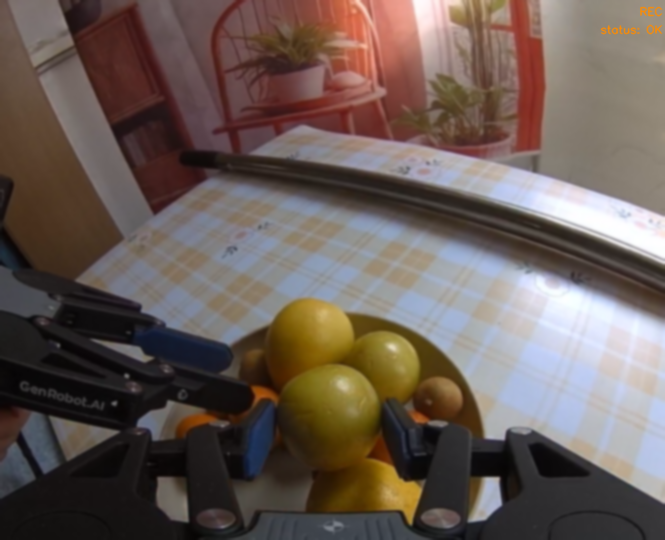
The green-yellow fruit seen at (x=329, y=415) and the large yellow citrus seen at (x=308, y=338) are 94 mm apart.
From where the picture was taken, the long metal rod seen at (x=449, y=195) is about 355 mm away.
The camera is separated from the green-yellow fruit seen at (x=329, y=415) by 127 mm.
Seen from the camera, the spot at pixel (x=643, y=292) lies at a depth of 244 mm.
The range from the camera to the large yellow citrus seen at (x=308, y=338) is 219 mm.
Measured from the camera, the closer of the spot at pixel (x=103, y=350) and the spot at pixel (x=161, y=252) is the spot at pixel (x=103, y=350).
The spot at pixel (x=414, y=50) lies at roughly 861 mm from the camera.
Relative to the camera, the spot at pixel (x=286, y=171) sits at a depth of 491 mm.
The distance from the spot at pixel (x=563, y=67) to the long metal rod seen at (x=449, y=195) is 1076 mm.
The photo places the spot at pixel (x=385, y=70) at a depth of 895 mm.
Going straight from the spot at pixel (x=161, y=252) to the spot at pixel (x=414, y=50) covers 811 mm.
